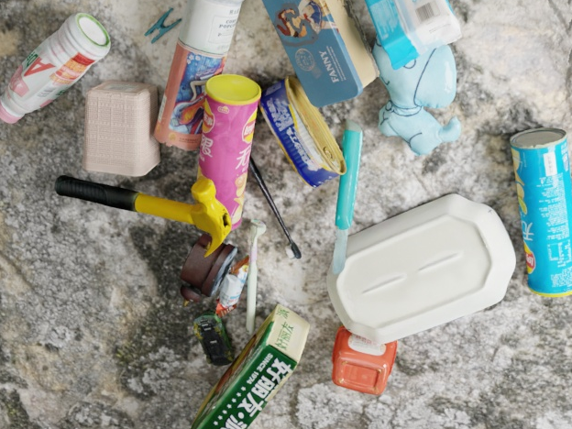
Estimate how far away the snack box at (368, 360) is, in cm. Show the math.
Edges: (332, 354), (391, 370)
Actual size parallel to the image plane ≈ 8.9 cm
Size in pixels = √((391 − 332)² + (370 − 354)²) = 61 px
Focal length ≈ 840 px
Distance from the camera = focal length × actual size ÷ size in pixels = 840 × 8.9 ÷ 61 = 122.6 cm
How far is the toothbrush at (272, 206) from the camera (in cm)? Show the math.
Edges: (250, 157), (297, 258)
Actual size parallel to the image plane ≈ 15.7 cm
Size in pixels = √((297 − 250)² + (258 − 157)²) = 111 px
Distance from the camera = focal length × actual size ÷ size in pixels = 840 × 15.7 ÷ 111 = 118.8 cm
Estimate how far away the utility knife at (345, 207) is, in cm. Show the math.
Edges: (353, 121), (339, 273)
Actual size parallel to the image plane ≈ 20.7 cm
Size in pixels = √((353 − 339)² + (273 − 121)²) = 153 px
Distance from the camera = focal length × actual size ÷ size in pixels = 840 × 20.7 ÷ 153 = 113.6 cm
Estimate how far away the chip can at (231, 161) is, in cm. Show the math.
Edges: (255, 81), (231, 229)
Actual size parallel to the image plane ≈ 20.0 cm
Size in pixels = √((255 − 231)² + (229 − 81)²) = 150 px
Distance from the camera = focal length × actual size ÷ size in pixels = 840 × 20.0 ÷ 150 = 112.0 cm
